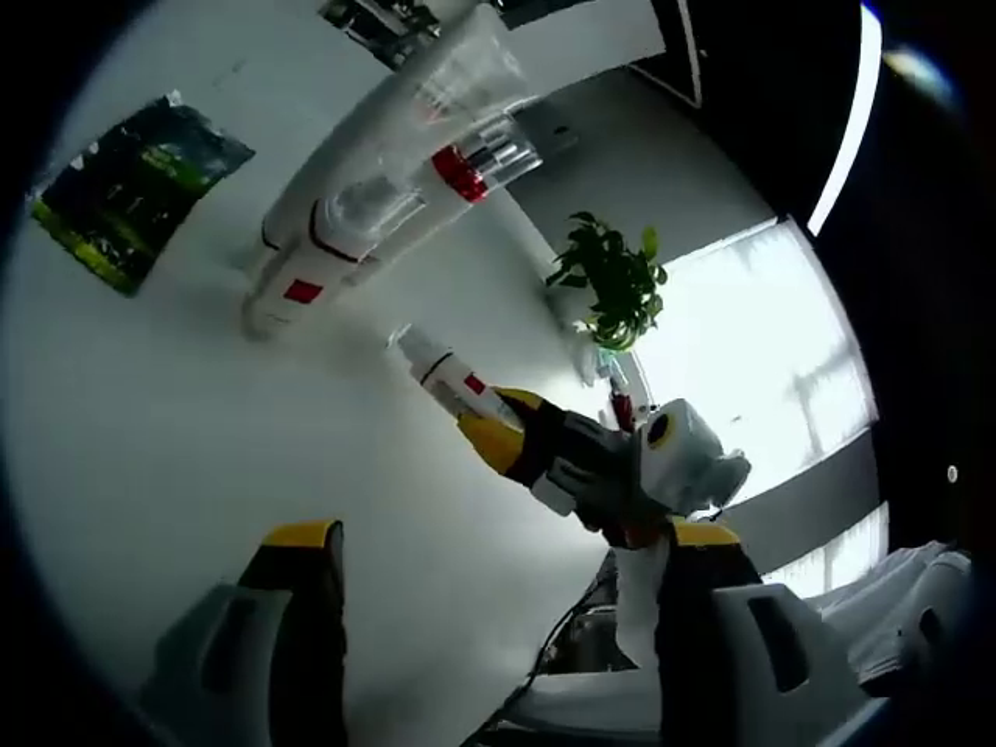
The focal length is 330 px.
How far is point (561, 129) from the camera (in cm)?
255.1
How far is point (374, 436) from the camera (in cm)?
19.9
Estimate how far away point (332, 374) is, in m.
0.186
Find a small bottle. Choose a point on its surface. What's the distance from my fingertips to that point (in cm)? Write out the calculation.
Where the fingertips would meet: at (497, 500), depth ≈ 12.4 cm
Small bottle: at (441, 372), depth ≈ 22.7 cm
Forward = object depth − fingertip depth = 22.7 − 12.4 = 10.3 cm
Right of the fingertips ≈ -4.1 cm
Down from the fingertips ≈ -5.1 cm
Distance = √(forward² + right² + down²) = √(10.3² + (-4.1)² + (-5.1)²) = 12.2 cm
